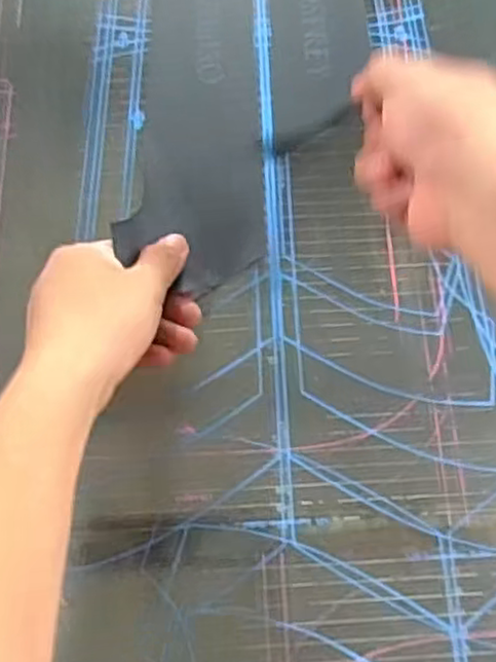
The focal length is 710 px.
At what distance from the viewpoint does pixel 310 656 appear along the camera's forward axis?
38.2 centimetres

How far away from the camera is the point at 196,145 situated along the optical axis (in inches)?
19.37

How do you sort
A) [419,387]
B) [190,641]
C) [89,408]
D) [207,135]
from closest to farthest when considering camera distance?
[89,408] < [190,641] < [419,387] < [207,135]

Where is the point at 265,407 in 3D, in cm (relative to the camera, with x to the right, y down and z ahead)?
(1.1, 4.6, 43.0)

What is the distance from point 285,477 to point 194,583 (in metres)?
0.077

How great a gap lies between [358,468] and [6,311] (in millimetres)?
243

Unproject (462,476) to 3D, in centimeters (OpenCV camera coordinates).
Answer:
(12.6, 8.5, 41.2)

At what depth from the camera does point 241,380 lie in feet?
1.427

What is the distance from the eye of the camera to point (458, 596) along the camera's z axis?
39.1 cm

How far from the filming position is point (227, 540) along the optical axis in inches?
15.89

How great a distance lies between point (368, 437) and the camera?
1.384 ft

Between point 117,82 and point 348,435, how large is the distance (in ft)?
1.002

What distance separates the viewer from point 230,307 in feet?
1.473

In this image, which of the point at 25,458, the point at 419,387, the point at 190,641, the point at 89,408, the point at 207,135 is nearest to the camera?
the point at 25,458

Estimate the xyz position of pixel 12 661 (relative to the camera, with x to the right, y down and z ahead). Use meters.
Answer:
(-0.084, 0.118, 0.260)

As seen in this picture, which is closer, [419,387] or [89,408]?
[89,408]

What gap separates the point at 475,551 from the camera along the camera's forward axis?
1.312 feet

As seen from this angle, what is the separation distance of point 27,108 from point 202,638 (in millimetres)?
376

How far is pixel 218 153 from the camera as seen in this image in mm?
488

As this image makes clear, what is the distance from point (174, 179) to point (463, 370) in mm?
225

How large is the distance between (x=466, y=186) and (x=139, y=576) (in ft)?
0.877

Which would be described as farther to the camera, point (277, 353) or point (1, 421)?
point (277, 353)

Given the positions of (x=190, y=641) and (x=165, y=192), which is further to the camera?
(x=165, y=192)
